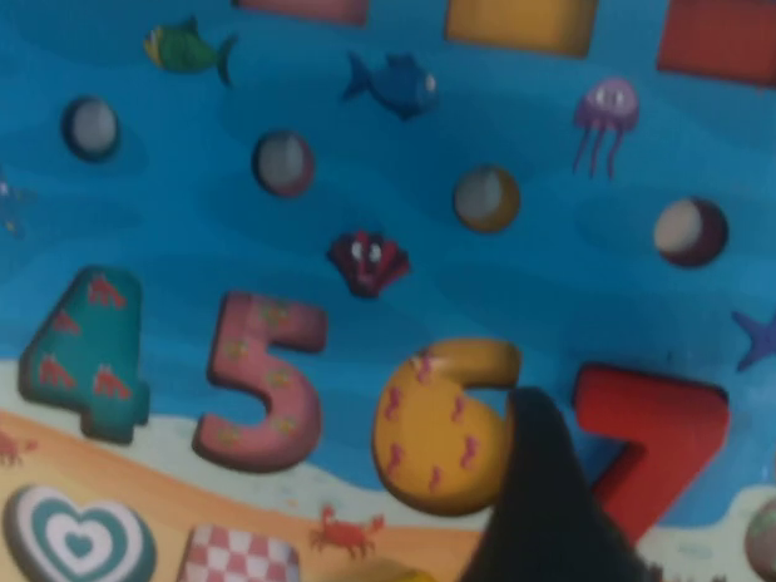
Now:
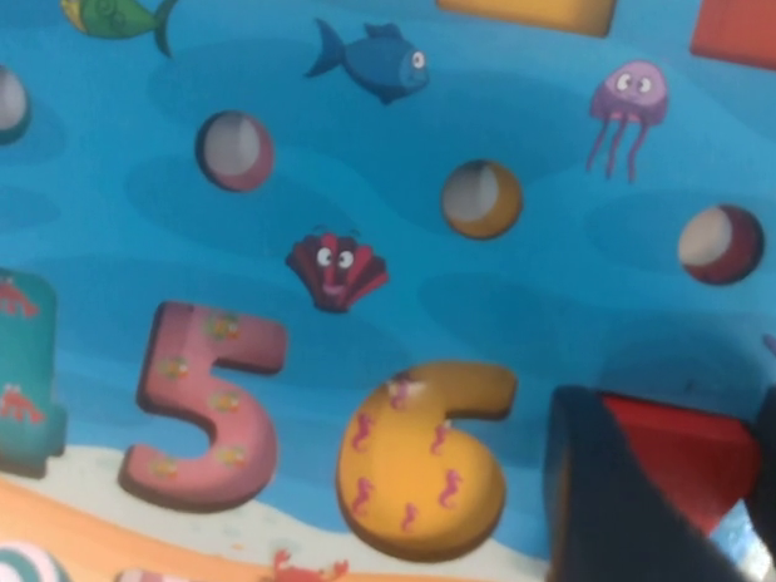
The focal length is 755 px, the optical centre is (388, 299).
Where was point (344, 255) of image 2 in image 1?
[373, 249]
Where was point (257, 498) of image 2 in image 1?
[306, 461]
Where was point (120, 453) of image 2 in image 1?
[194, 422]
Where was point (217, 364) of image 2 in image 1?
[271, 345]
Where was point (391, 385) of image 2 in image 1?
[416, 361]
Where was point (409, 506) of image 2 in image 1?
[435, 468]
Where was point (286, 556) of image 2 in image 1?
[332, 511]
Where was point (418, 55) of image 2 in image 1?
[430, 79]
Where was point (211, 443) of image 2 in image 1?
[267, 413]
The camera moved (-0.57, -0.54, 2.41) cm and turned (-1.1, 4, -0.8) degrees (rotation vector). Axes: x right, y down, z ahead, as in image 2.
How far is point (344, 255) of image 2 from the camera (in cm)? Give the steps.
Match in image 1: (373, 249)
Lens distortion: small
Corrected for the turn = (373, 249) rotated by (1.1, -4, 0.8) degrees = (321, 234)
Parallax in x = 321 - 344 = -23 px
Pixels from centre = 321 - 388 = -67 px
Depth = (focal length * move right - pixels from centre * move ahead) / parallax = (755 * (-0.57) - (-67) * 2.41) / (-23) = (-430.35 - (-161.47)) / (-23) = -268.88 / (-23) = 11.7 cm
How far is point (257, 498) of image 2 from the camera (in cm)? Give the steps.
Match in image 1: (306, 461)
Lens distortion: small
Corrected for the turn = (306, 461) rotated by (1.1, -4, 0.8) degrees = (250, 446)
Parallax in y = 446 - 498 = -52 px
Pixels from centre = 446 - 299 = 147 px
Depth = (focal length * move down - pixels from centre * move ahead) / parallax = (755 * (-0.54) - 147 * 2.41) / (-52) = (-407.7 - 354.27) / (-52) = -761.97 / (-52) = 14.7 cm
